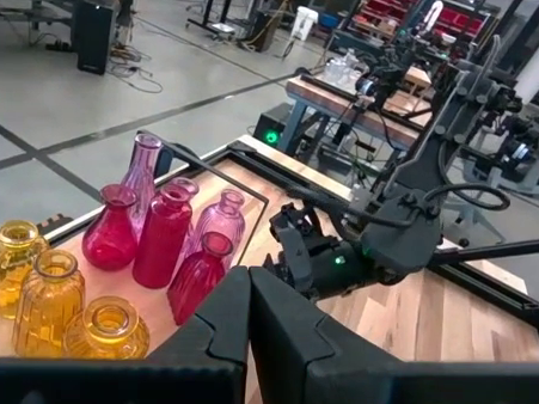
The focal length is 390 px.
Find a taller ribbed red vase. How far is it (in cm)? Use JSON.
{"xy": [170, 212], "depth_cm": 42.9}
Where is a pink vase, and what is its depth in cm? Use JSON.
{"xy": [198, 276], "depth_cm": 44.2}
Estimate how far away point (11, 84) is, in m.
2.799
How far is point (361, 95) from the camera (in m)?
1.755
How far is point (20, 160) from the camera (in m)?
2.113
